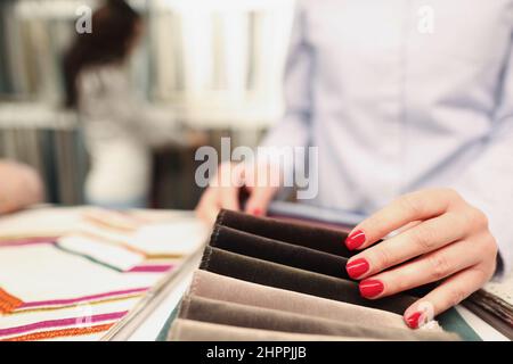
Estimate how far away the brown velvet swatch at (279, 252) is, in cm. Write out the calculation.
Endpoints: (212, 235), (345, 269)
Actual span ≈ 12.7 cm
Apparent span = √((345 - 212)² + (269 - 235)²) = 137 px
Focal length ≈ 410 px
Distance = focal length · actual span / apparent span = 410 · 12.7 / 137 = 38.0 cm
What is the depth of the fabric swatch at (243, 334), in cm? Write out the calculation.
Endpoints: (175, 320), (377, 339)
Actual span ≈ 13.4 cm
Apparent span = √((377 - 175)² + (339 - 320)²) = 203 px
Distance = focal length · actual span / apparent span = 410 · 13.4 / 203 = 27.1 cm
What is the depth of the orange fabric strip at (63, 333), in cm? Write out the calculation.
Endpoints: (0, 340), (111, 327)
Actual span ≈ 9.4 cm
Apparent span = √((111 - 0)² + (340 - 327)²) = 112 px
Distance = focal length · actual span / apparent span = 410 · 9.4 / 112 = 34.4 cm
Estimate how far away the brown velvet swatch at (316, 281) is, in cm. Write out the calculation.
Endpoints: (203, 256), (407, 307)
Actual span ≈ 18.0 cm
Apparent span = √((407 - 203)² + (307 - 256)²) = 210 px
Distance = focal length · actual span / apparent span = 410 · 18.0 / 210 = 35.1 cm
